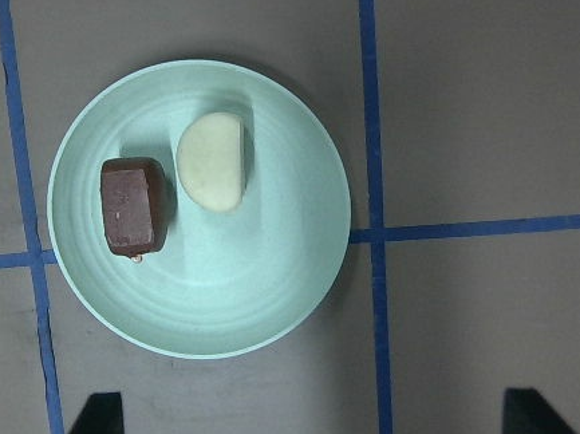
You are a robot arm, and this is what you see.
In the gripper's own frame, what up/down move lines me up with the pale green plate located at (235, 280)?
Down: 4.0 cm.
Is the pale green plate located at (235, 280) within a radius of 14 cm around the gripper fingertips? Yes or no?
No.
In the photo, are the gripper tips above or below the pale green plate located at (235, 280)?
Below.
